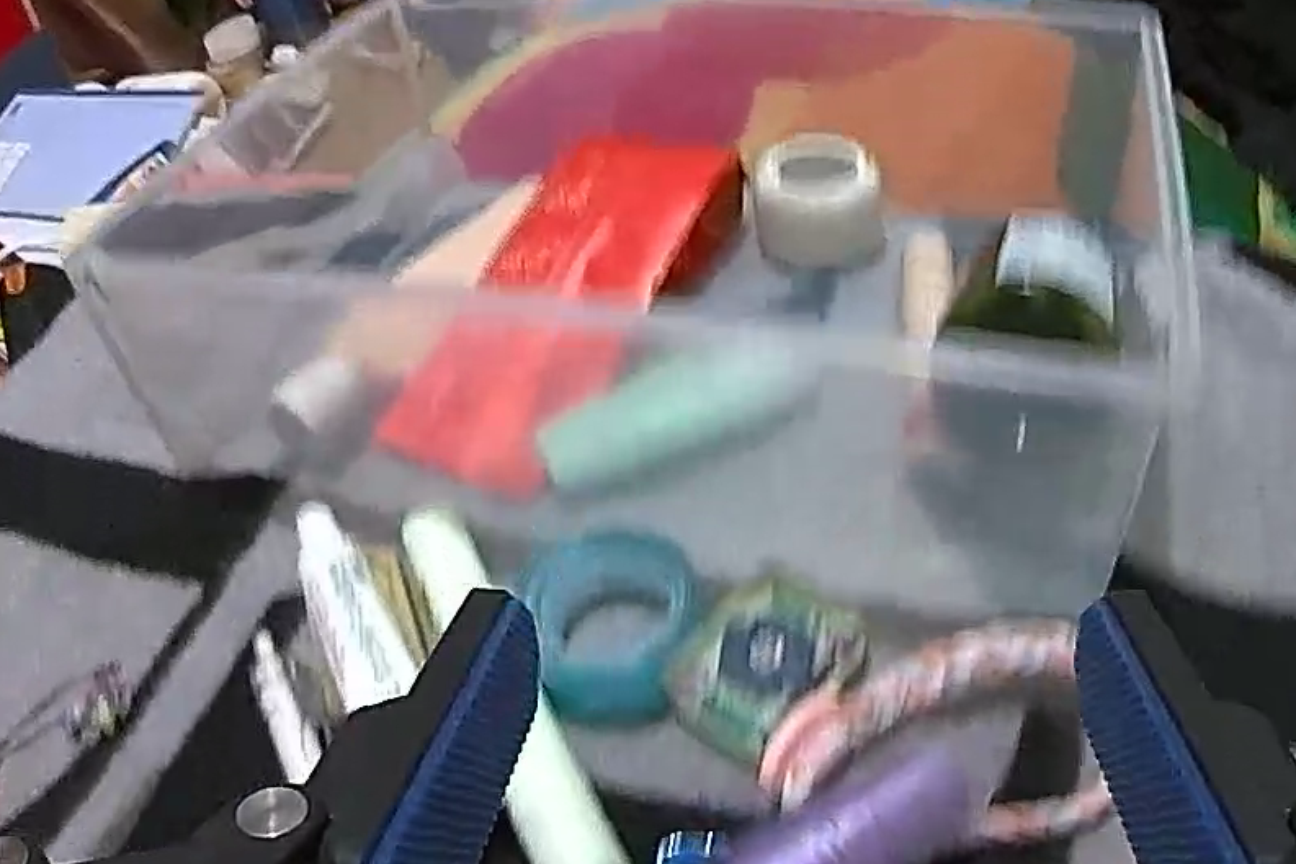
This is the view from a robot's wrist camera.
State whether the pale green tube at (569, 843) lies to the right or left of the tape roll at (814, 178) as seen in the image. Answer: left
Does the tape roll come in narrower than 51 mm? Return a boolean. Answer: true
depth relative to the camera, the tape roll vs the pale green tube: farther or closer? Answer: farther
Which direction in the image, down or up, should the pale green tube be moved toward the tape roll? Answer: up
